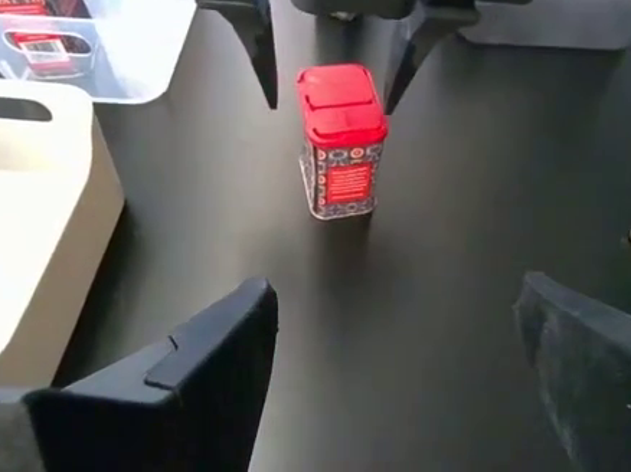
The left/right displacement of the red boxy plastic spice container at pixel (337, 92) relative to the tool tip is 0.8 in left.
The left/right displacement of the white bin at pixel (7, 197) relative to the tool tip is 9.8 in left.
On the wrist cam picture, the red boxy plastic spice container at pixel (337, 92) is away from where the fingers aim, vertically, by 1.2 in up.
The white bin at pixel (7, 197) lies ahead of the gripper tips, along the gripper axis, by 8.2 in.
The approach-axis offset between the TCP and the red boxy plastic spice container at pixel (337, 92) is 7.5 in.
